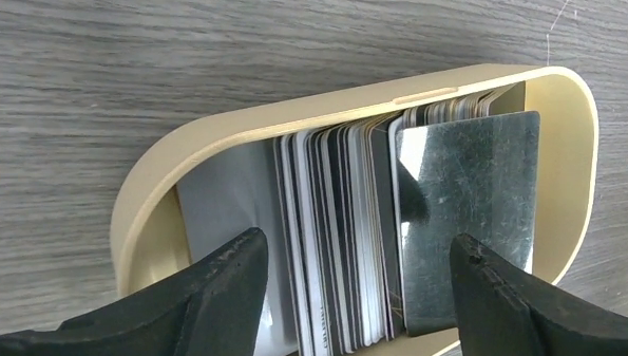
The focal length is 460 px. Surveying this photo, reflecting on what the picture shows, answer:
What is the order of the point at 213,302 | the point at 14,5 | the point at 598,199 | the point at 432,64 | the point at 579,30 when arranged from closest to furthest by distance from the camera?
the point at 213,302 → the point at 14,5 → the point at 432,64 → the point at 579,30 → the point at 598,199

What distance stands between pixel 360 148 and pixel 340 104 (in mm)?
20

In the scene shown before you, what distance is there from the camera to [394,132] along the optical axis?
146mm

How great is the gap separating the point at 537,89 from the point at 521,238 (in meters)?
0.062

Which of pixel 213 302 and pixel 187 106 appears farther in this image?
pixel 187 106

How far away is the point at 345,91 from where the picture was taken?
0.156 m

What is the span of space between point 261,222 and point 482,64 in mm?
113

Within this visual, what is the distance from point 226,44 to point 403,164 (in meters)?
0.069

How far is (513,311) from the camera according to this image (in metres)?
0.081

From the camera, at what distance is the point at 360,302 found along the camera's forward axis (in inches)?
6.44

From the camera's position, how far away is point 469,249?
11.7cm

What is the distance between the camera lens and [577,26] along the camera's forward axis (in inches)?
8.82

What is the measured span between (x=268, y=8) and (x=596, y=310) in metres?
0.128

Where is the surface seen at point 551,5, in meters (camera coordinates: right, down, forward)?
(0.116, -0.084, 0.211)

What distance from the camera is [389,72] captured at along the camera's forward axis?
7.07 inches

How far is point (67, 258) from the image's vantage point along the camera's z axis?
5.68 inches

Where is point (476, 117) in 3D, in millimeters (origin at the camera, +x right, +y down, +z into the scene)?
(56, -21, 153)

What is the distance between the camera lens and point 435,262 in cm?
16.2

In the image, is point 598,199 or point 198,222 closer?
point 198,222

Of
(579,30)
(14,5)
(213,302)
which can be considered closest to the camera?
(213,302)

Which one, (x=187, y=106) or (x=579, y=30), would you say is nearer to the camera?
(x=187, y=106)

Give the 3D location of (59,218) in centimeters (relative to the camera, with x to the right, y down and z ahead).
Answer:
(-7.4, 1.2, 14.1)
